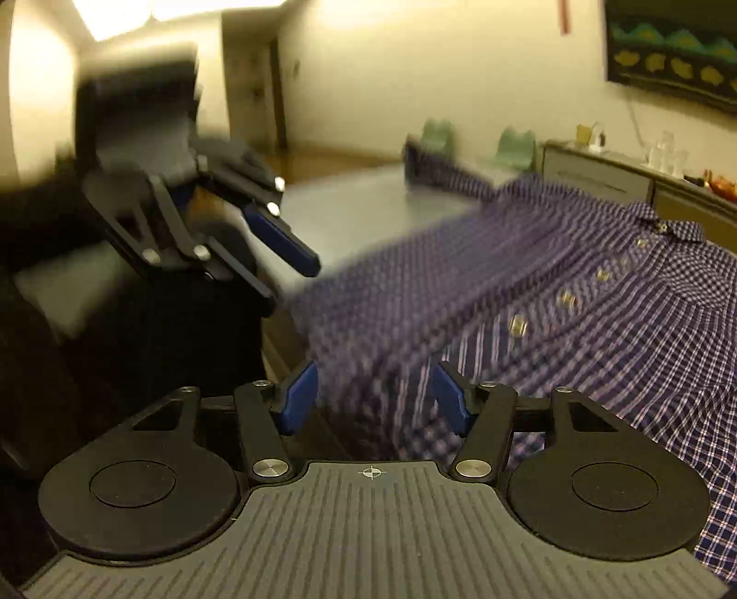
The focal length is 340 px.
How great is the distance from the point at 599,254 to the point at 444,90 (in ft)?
7.971

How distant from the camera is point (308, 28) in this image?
3.304 m

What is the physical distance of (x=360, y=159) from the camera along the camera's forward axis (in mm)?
3402

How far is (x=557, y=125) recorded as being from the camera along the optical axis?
1.627 m

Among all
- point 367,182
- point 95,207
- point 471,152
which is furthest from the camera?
point 471,152

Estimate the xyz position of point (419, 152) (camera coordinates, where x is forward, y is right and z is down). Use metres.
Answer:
(0.597, 0.080, -0.265)

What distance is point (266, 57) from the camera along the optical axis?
4266 mm

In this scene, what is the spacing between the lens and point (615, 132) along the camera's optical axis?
1342 millimetres

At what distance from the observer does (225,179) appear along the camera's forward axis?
0.632 ft

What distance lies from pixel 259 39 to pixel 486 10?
13.596 feet

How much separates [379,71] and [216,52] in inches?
95.93

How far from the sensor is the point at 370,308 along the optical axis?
0.929 ft

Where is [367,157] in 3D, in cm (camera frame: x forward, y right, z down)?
(329.8, -9.2, -139.6)

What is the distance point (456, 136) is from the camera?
7.651 feet

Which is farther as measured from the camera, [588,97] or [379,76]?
[379,76]

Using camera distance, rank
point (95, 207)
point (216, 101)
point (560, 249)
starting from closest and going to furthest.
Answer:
point (95, 207), point (560, 249), point (216, 101)

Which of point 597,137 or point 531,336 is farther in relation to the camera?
point 597,137

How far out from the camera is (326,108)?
11.998 feet

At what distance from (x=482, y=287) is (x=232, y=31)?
5.763 metres

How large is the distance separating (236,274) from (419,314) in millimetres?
147

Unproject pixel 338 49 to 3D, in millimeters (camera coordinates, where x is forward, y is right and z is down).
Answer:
(3040, -416, -2681)

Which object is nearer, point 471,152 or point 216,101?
point 471,152

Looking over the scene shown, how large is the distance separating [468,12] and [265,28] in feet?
12.948
